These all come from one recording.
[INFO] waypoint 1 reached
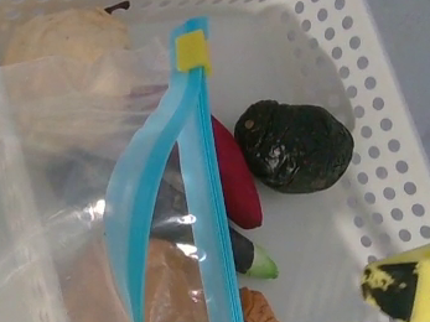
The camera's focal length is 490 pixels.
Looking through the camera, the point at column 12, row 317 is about 240 mm away.
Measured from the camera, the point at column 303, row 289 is 353 mm away.
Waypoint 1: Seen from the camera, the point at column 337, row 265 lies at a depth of 376 mm.
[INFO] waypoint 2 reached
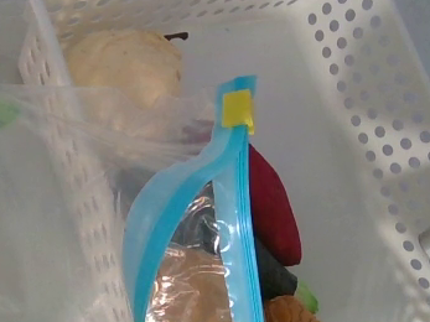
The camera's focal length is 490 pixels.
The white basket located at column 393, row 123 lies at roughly 384 mm from the camera.
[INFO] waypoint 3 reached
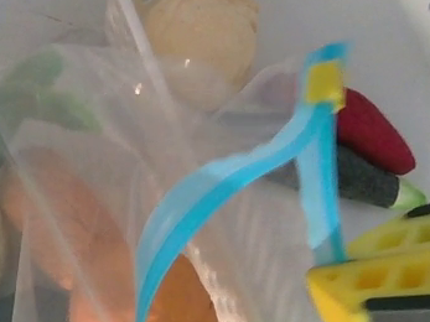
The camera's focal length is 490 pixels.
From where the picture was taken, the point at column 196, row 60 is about 271 mm away.
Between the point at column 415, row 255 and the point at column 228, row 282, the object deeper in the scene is the point at column 228, row 282.
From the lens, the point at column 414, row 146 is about 377 mm away.
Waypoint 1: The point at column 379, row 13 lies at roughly 494 mm from the camera.
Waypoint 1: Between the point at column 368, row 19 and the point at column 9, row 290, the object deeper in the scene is the point at column 368, row 19.
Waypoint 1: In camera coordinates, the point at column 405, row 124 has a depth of 346 mm.
